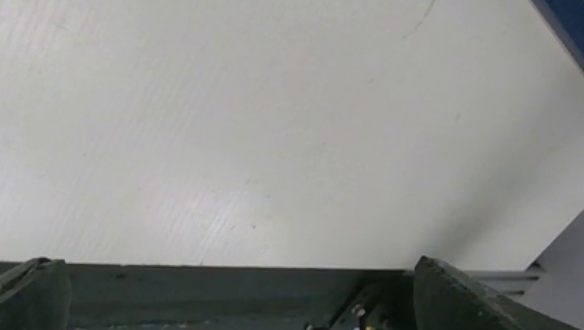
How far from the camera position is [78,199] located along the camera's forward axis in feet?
1.11

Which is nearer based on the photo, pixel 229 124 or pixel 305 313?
pixel 229 124

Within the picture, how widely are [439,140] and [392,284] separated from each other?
0.641ft

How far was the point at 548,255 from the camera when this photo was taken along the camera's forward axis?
0.83 m

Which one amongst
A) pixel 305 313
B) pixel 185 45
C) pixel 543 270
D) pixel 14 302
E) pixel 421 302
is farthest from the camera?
pixel 543 270

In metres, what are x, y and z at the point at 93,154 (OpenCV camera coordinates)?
(-0.107, -0.006, 0.324)

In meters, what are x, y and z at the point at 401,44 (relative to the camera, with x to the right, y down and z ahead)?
(0.068, -0.076, 0.398)

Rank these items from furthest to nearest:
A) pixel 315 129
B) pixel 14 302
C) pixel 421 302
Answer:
pixel 315 129, pixel 421 302, pixel 14 302

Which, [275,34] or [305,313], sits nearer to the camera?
[275,34]

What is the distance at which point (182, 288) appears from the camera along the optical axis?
1.474 ft

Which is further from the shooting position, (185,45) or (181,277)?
(181,277)

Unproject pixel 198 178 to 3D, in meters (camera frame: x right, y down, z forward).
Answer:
(-0.059, 0.009, 0.380)

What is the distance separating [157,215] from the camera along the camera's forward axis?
38.0 centimetres

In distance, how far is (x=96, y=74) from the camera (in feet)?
0.96

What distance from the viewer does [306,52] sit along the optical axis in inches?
14.14

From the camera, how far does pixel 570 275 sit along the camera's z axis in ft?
2.67

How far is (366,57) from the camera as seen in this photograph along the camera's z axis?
15.30 inches

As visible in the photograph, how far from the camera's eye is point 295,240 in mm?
485

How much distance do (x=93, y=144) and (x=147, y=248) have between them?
0.10m

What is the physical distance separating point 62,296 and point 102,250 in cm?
24.2

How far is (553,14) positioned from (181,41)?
0.891ft

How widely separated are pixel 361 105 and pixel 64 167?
0.20 meters

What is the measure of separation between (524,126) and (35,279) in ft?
1.67
